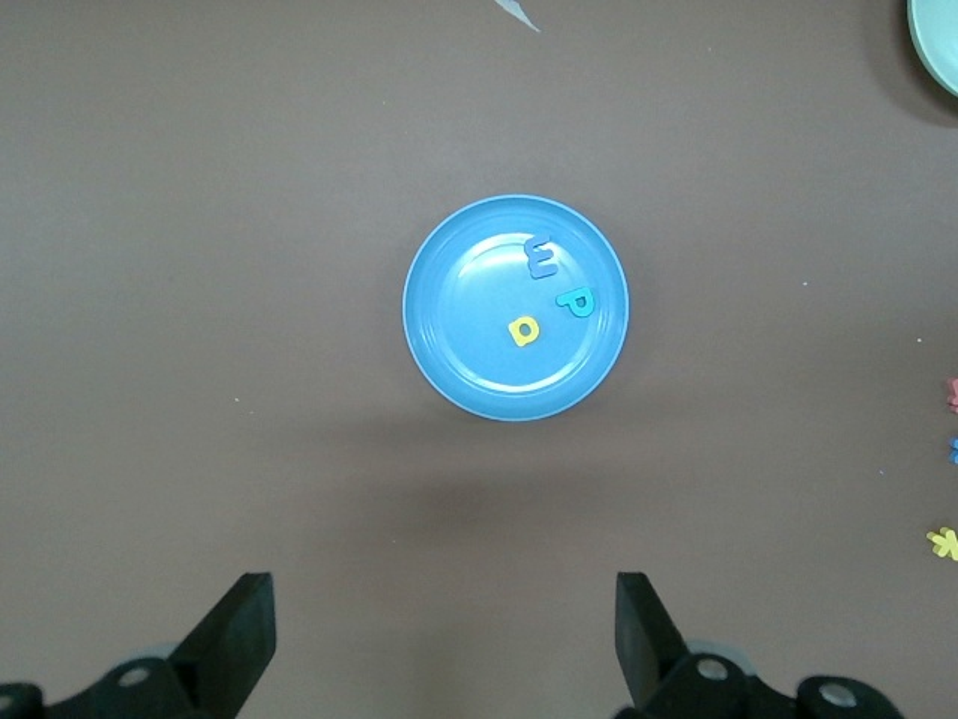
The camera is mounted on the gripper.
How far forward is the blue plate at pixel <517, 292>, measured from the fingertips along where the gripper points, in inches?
14.5 inches
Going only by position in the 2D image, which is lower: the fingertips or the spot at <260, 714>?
the spot at <260, 714>
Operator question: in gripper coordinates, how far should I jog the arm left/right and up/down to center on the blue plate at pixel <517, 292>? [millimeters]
40 millimeters right, 96 millimeters up
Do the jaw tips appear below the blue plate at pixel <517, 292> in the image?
yes
